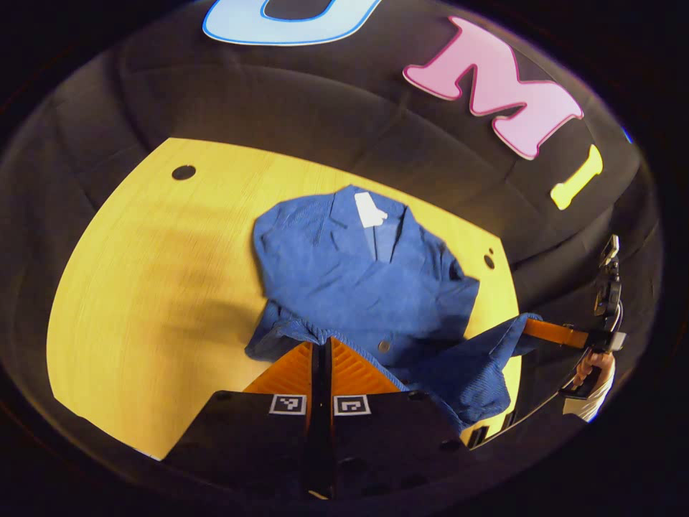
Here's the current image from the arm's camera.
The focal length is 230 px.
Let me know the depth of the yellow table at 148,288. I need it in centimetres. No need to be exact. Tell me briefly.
Looking through the camera, the yellow table at 148,288 is about 27 cm away.
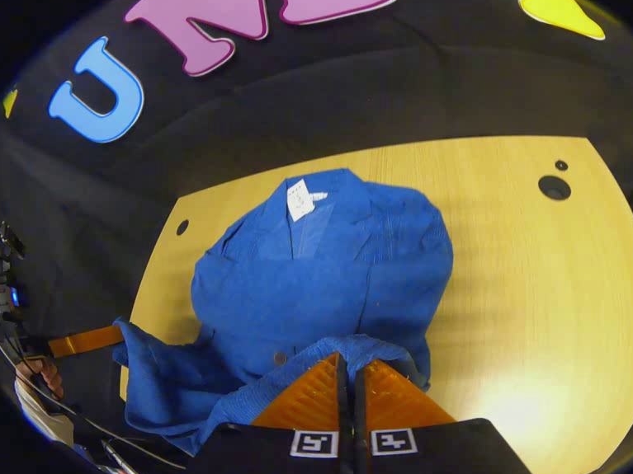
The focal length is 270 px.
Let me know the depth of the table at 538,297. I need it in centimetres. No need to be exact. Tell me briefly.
Looking through the camera, the table at 538,297 is about 22 cm away.
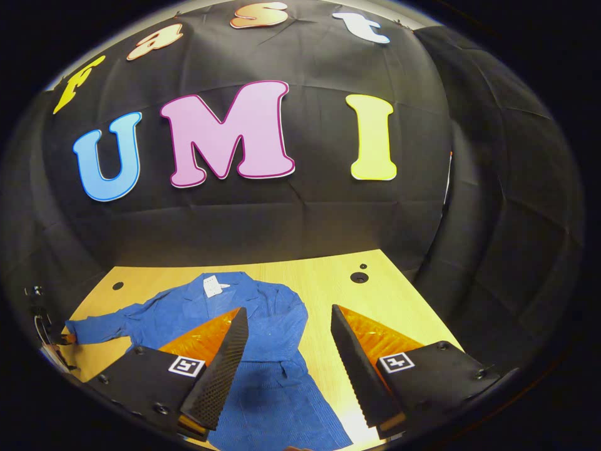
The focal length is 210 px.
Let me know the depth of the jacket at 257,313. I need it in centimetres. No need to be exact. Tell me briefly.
Looking through the camera, the jacket at 257,313 is about 44 cm away.
